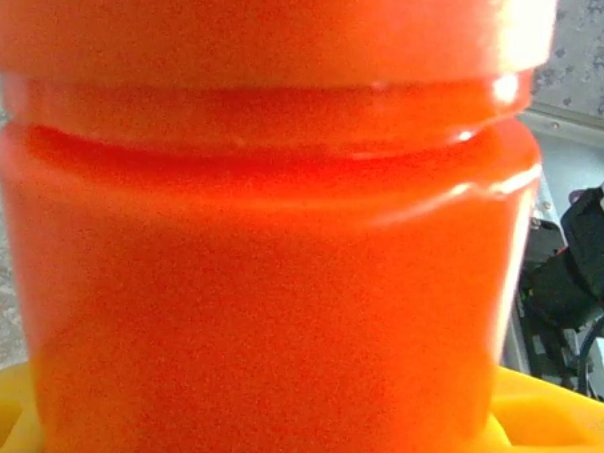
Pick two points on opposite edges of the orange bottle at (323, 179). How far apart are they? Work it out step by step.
Physical size ~ 5.4 cm
Edge pixels: (0, 179), (535, 179)
Size in pixels = 535 - 0 = 535 px
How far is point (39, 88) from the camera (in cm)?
5.0
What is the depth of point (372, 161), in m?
0.048
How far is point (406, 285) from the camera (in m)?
0.048
